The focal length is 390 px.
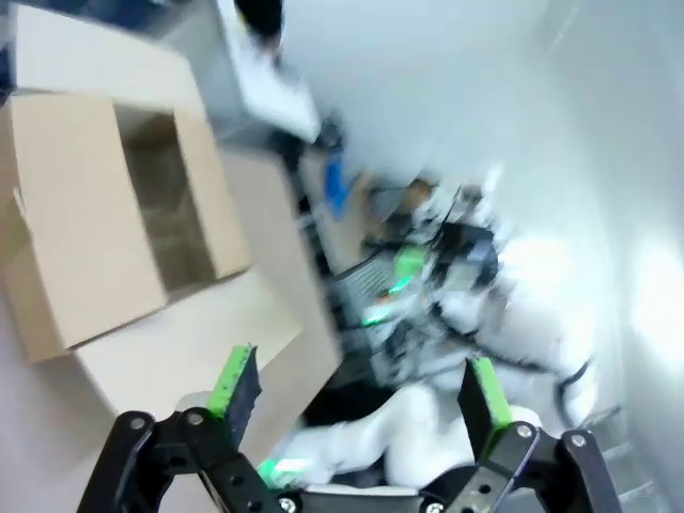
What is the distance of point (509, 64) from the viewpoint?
2580 millimetres

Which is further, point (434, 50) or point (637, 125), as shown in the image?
point (434, 50)

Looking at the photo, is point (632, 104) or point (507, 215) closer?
point (632, 104)

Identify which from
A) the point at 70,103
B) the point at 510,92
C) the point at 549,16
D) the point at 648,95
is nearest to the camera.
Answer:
the point at 70,103

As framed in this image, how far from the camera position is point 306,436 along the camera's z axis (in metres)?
0.87

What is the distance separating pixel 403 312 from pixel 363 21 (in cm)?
164.3

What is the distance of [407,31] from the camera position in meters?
2.16

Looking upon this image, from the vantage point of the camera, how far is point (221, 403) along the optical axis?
0.11 metres

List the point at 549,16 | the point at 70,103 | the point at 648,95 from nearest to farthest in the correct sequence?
the point at 70,103, the point at 648,95, the point at 549,16

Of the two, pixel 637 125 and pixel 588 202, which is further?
pixel 588 202

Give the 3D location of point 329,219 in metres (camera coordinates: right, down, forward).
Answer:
(-0.058, -0.201, 1.818)

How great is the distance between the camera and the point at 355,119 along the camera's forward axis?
301.5 cm

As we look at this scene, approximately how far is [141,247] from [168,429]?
1.034 ft

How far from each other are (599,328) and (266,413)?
3.18 metres

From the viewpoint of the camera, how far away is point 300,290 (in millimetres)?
970

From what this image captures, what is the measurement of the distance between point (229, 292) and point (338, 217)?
1.44 m

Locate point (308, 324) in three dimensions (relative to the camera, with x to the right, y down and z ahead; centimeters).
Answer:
(-8.4, 15.4, 95.5)

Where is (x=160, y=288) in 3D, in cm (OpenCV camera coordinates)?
(-19.0, 2.7, 37.7)

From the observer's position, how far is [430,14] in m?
2.01

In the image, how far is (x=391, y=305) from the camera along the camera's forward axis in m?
1.83

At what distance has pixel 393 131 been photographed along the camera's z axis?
2.96 metres

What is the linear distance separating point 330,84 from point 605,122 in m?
1.98

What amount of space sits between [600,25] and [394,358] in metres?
2.33
